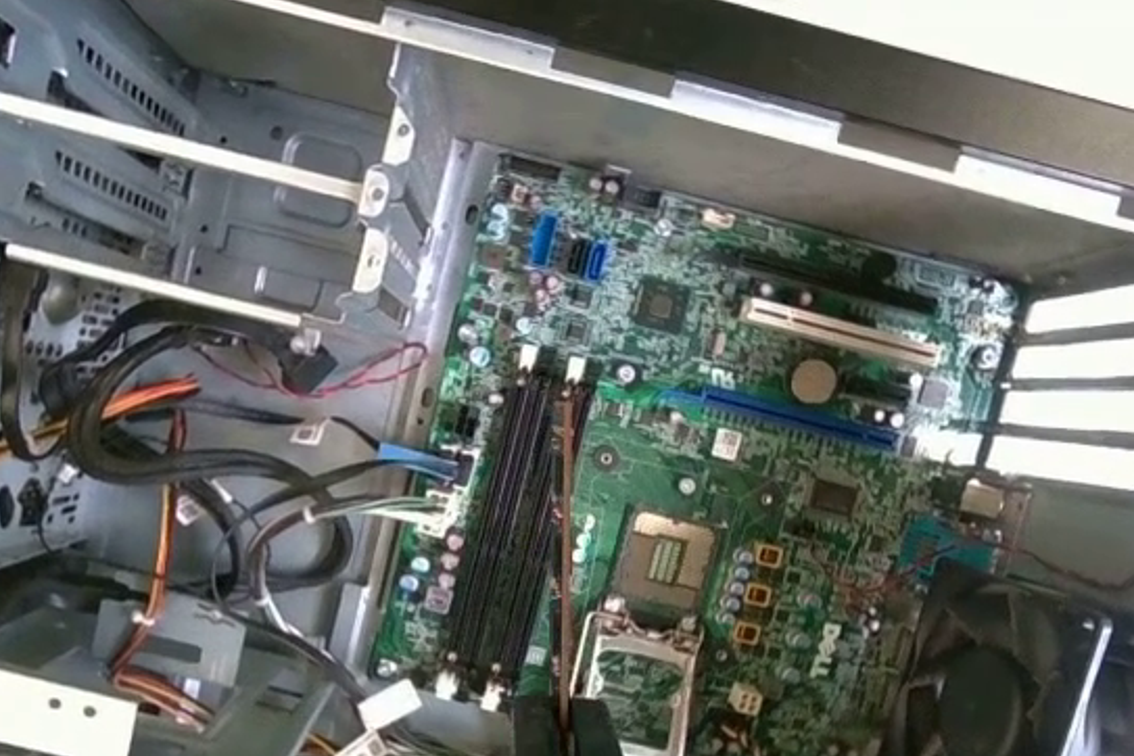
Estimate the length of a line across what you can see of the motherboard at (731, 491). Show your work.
Real size ≈ 24.2 cm
Edges: (435, 421), (990, 553)
Apparent size = sqrt((990 - 435)^2 + (553 - 421)^2) = 570 px
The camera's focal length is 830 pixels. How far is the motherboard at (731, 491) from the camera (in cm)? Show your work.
Depth = focal length * real size / apparent size = 830 * 24.2 / 570 = 35.2 cm
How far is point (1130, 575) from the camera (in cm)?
26.5
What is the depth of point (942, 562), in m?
0.32
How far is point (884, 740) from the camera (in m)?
0.33
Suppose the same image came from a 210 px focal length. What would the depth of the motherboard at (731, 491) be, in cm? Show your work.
Depth = focal length * real size / apparent size = 210 * 24.2 / 570 = 8.9 cm
